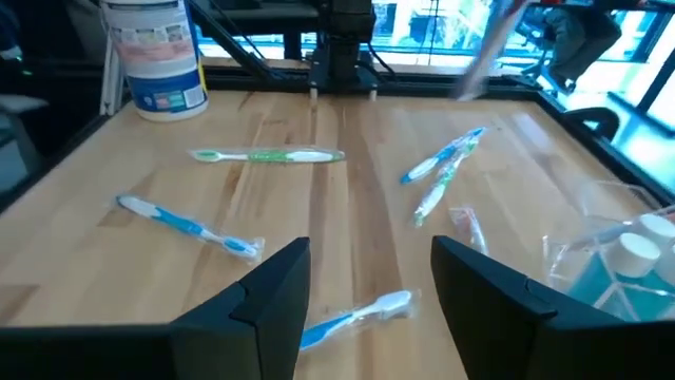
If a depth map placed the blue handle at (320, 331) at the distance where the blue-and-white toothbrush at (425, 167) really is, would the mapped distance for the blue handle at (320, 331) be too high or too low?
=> Too high.
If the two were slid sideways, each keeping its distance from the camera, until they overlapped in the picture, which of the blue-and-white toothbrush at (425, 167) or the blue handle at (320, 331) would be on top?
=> The blue handle.
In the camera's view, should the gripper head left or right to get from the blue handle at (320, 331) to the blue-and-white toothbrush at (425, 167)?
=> Right.
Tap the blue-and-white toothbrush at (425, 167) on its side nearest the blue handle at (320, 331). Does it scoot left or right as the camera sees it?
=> Right.
